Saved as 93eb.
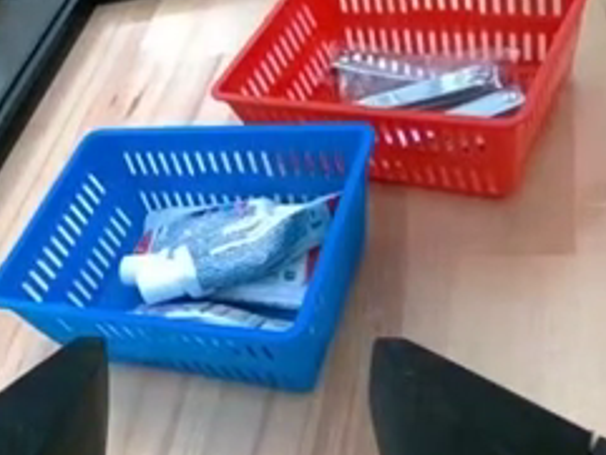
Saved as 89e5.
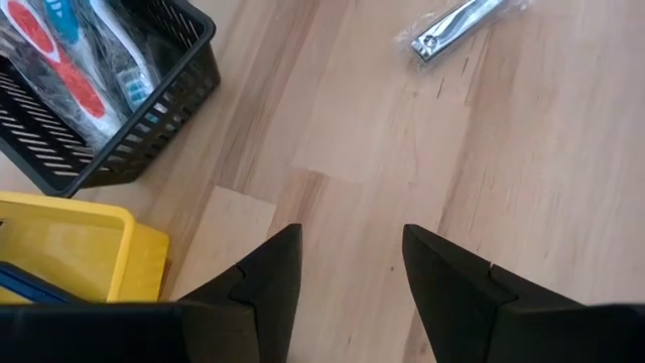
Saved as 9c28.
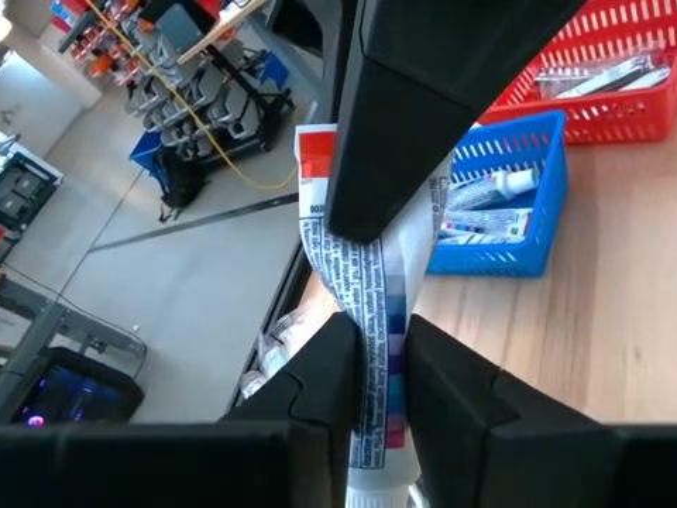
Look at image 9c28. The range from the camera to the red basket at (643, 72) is 13 inches.
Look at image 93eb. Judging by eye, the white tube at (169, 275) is 14 inches from the camera.
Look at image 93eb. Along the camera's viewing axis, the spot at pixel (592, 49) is 17 inches out.
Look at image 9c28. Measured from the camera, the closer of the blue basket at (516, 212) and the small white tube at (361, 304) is the small white tube.
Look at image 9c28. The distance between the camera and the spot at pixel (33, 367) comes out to 84 inches.
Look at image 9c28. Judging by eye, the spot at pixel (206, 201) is 133 inches from the camera.
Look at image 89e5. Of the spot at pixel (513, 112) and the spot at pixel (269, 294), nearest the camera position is the spot at pixel (269, 294).
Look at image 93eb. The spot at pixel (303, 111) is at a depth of 15 inches.
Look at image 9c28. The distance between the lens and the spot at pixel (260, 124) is 123 inches.
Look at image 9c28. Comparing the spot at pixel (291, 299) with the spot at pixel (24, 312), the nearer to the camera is the spot at pixel (291, 299).
